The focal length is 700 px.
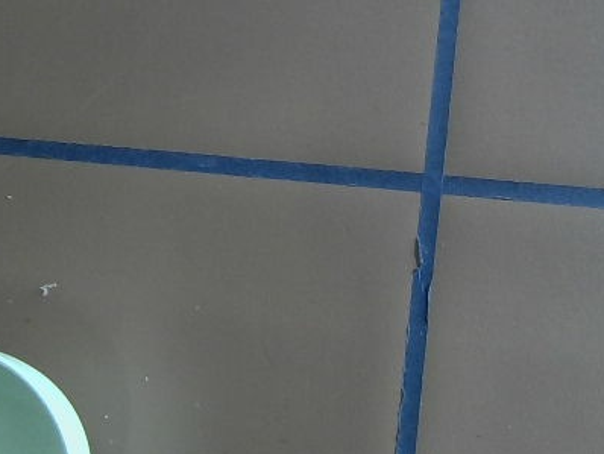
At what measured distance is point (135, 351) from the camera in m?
0.38

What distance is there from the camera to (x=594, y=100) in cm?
35.1

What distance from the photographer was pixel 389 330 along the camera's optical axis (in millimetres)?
359

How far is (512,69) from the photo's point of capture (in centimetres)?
36.0

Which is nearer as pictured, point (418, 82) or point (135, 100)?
point (418, 82)

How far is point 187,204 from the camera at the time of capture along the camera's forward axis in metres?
0.38

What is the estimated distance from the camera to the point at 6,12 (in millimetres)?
412

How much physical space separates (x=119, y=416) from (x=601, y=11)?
1.086ft

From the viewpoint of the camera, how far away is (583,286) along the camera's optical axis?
344 millimetres

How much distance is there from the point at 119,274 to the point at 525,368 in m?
0.22

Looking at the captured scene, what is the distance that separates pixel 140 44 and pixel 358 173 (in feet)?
0.46

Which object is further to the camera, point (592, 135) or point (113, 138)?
point (113, 138)

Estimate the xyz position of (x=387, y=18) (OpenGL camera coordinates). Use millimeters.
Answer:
(46, 111, -374)

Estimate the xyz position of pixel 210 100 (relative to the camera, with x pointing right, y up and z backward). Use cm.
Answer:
(-4.9, 6.8, -38.7)

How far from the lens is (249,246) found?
376mm

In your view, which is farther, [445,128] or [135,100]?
[135,100]

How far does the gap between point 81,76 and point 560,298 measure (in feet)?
0.93

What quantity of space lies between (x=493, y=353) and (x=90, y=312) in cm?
21.5

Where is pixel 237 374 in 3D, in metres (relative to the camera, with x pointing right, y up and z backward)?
(-0.033, -0.077, -0.371)

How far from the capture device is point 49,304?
1.290 feet

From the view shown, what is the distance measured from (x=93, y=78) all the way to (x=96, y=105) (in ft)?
0.05
